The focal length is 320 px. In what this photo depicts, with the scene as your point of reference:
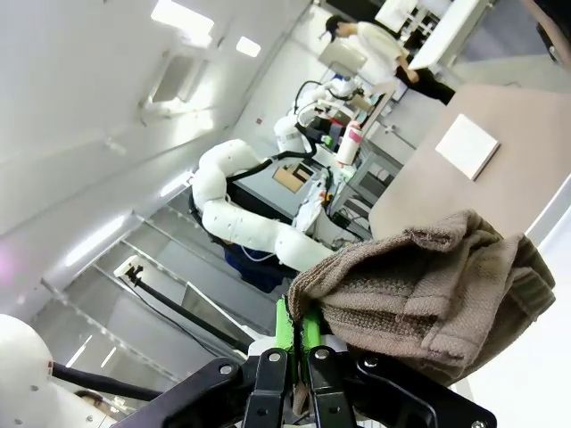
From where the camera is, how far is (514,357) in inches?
12.22

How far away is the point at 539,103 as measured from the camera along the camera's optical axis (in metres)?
0.495

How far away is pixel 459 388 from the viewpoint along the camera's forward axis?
345mm

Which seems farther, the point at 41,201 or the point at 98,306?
the point at 98,306

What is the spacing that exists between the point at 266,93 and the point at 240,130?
846 mm

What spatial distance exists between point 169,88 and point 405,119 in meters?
3.167

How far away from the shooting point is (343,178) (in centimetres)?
238.3

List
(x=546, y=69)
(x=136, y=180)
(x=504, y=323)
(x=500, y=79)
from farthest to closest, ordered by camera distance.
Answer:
1. (x=136, y=180)
2. (x=500, y=79)
3. (x=546, y=69)
4. (x=504, y=323)

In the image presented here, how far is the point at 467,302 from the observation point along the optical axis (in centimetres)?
10.1

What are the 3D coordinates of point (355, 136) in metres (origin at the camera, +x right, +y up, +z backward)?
(0.191, 0.232, -0.860)

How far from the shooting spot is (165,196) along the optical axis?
4538mm

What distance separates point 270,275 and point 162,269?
151.9 centimetres

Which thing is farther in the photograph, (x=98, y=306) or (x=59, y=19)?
(x=98, y=306)

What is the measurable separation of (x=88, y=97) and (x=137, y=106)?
0.728 metres

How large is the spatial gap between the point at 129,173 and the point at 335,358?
3.517 m

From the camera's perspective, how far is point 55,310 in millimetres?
2494

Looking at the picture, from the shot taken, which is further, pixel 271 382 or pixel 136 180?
pixel 136 180

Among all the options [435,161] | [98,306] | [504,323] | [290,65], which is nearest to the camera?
[504,323]

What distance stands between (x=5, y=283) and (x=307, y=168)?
2913 mm

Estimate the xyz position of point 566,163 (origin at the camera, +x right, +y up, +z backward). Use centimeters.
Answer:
(44.3, 9.2, -37.3)

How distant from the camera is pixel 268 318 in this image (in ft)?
13.877

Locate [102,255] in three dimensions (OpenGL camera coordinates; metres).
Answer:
(-2.019, -0.369, -3.200)

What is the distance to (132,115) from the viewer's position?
2568mm
